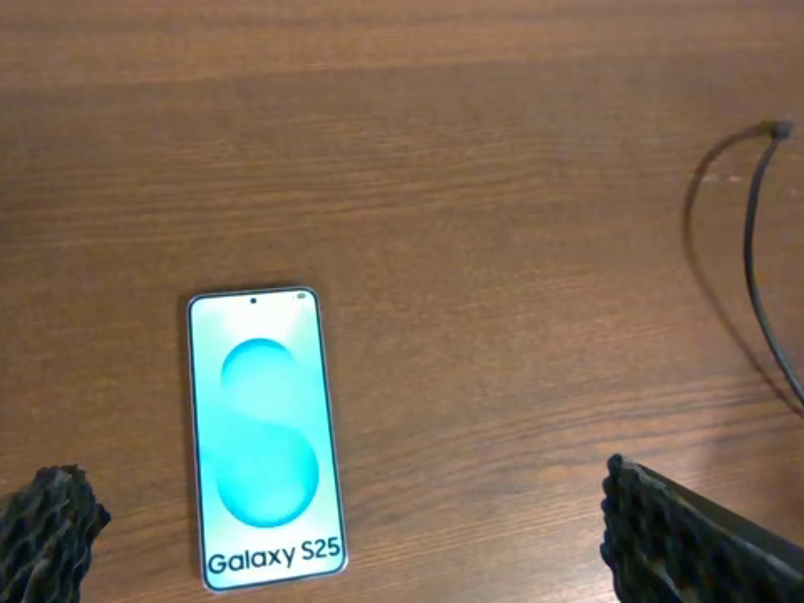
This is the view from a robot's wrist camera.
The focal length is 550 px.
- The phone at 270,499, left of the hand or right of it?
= left
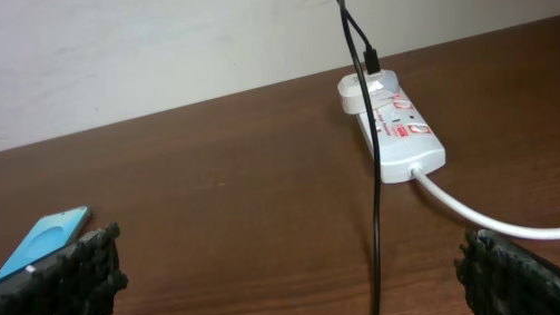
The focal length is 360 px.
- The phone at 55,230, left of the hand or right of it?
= left
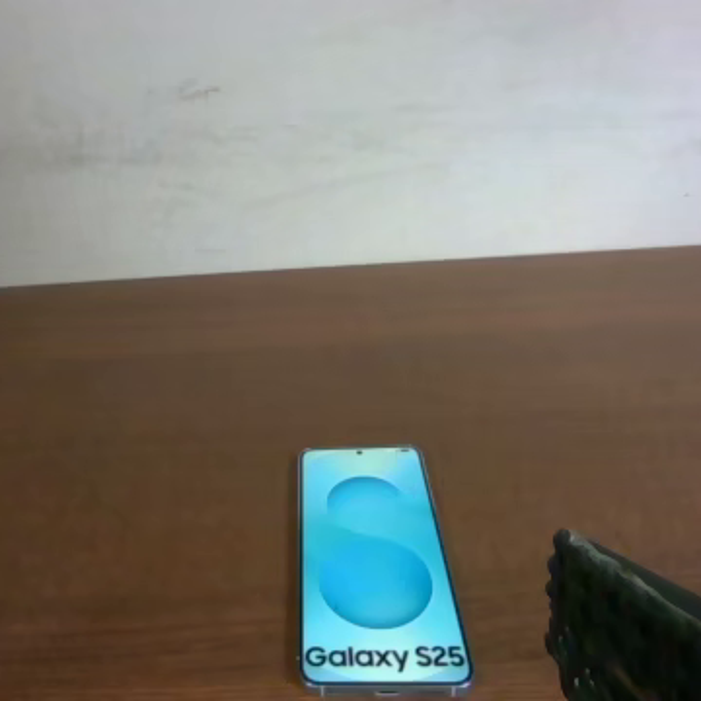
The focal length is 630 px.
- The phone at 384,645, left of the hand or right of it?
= right
